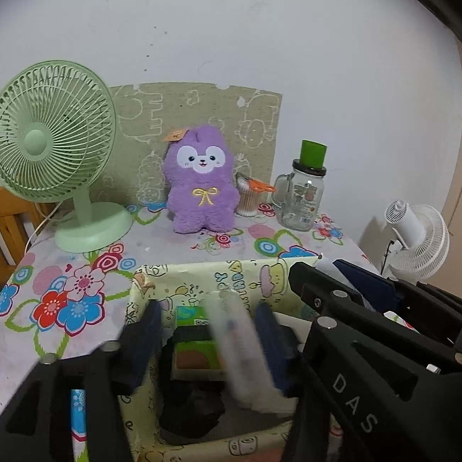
If you guide a person sharing the camera's view toward the green fan by clock directions, with 12 straight ahead, is it closer to 9 o'clock or 3 o'clock?
9 o'clock
Someone directly in front of the camera, looking back at it, wants to face the green fan. Should they turn right or left?
right
If the only one of the purple plush and the green fan left unmoved is the one nearest the lens, is the purple plush left unmoved?
no
